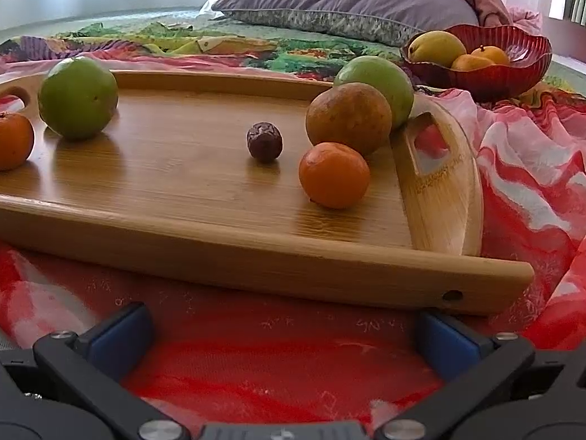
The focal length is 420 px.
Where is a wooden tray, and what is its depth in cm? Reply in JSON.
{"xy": [169, 195], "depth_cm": 21.0}
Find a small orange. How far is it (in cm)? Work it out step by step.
Position in the image: (334, 175)
Endpoints: (301, 160), (366, 190)
Size in pixels = √((366 − 301)² + (190 − 160)²) = 72 px
True size ≈ 3.5 cm
Distance from the camera = focal length × true size / size in pixels = 420 × 3.5 / 72 = 20.4 cm
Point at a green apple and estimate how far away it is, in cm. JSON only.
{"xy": [79, 92], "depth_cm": 24.0}
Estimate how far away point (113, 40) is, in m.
0.60
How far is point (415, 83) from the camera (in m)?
0.48
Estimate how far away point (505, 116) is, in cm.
37.1
